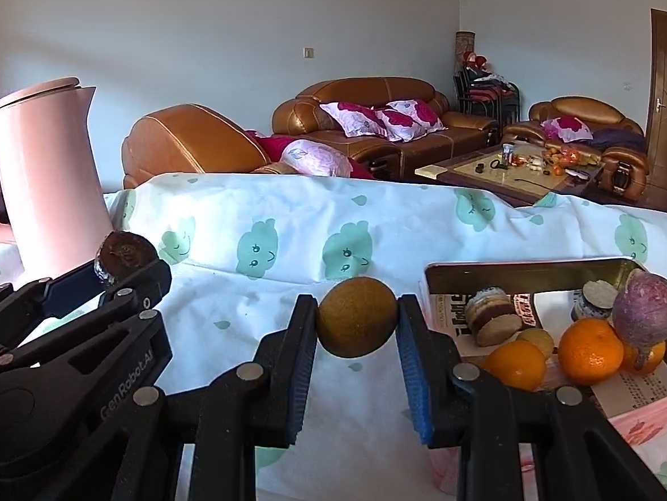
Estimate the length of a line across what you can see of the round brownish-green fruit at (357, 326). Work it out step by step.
True size ≈ 2.7 cm
Endpoints: (357, 276), (357, 357)
Size in pixels = 357 - 276 = 81 px
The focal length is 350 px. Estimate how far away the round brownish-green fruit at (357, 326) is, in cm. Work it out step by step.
Distance from the camera = focal length × true size / size in pixels = 350 × 2.7 / 81 = 11.7 cm
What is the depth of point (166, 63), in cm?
193.6
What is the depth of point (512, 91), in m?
3.696
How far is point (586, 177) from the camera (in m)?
1.651
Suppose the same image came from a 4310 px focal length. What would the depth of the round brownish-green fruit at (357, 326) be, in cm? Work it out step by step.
Distance from the camera = focal length × true size / size in pixels = 4310 × 2.7 / 81 = 143.7 cm
